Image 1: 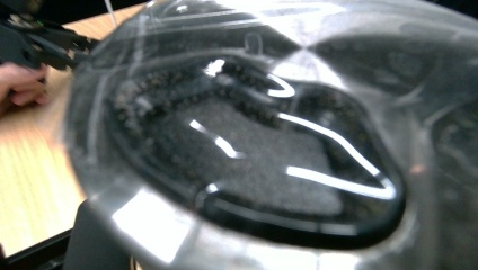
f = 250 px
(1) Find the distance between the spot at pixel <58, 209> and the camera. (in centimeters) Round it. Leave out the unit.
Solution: 27
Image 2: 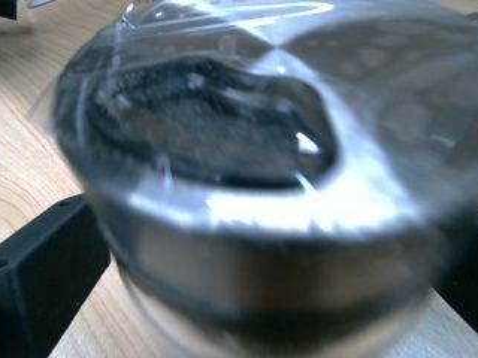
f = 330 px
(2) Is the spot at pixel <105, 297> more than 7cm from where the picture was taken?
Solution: yes
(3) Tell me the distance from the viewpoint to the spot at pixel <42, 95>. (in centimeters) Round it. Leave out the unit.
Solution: 33
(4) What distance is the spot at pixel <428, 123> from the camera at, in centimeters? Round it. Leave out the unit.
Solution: 26
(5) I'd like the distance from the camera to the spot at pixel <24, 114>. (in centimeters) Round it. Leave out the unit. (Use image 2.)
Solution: 30
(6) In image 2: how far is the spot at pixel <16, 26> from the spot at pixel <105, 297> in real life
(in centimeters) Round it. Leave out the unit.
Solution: 47
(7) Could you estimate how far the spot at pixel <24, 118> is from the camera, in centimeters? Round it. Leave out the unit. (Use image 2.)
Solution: 30
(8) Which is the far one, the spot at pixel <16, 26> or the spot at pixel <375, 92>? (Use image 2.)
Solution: spot at pixel <16, 26>
